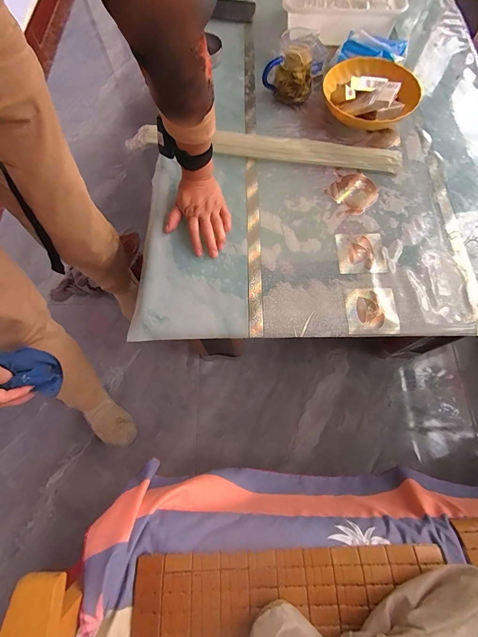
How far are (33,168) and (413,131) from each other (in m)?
0.732

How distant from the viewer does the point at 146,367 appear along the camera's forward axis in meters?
0.933

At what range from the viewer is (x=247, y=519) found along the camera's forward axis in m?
0.479

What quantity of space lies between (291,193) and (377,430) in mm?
704

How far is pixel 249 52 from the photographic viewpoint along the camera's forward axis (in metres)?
0.746

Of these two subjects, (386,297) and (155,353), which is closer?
(386,297)

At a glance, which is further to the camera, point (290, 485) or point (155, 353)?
point (155, 353)

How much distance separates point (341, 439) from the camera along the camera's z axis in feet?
2.814

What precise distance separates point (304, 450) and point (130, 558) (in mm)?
530

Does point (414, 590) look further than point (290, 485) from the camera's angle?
No

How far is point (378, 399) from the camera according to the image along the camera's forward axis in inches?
35.19

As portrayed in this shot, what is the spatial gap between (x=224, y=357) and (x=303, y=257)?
1.591 ft

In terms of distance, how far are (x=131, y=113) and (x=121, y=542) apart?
1615 millimetres

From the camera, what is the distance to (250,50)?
0.749 m

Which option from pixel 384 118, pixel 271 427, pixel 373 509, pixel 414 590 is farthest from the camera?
pixel 271 427

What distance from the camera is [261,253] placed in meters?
0.537

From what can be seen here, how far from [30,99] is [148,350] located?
676 mm

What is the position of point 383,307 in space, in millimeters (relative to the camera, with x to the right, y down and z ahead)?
(244, -19, 497)

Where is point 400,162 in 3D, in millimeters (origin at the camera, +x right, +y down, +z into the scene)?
(323, -312, 590)

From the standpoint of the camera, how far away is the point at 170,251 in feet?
1.784

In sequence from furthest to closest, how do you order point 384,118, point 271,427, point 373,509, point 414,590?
point 271,427 → point 384,118 → point 373,509 → point 414,590

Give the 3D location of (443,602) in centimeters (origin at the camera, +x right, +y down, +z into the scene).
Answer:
(25.8, 35.8, 37.3)

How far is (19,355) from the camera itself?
476 millimetres
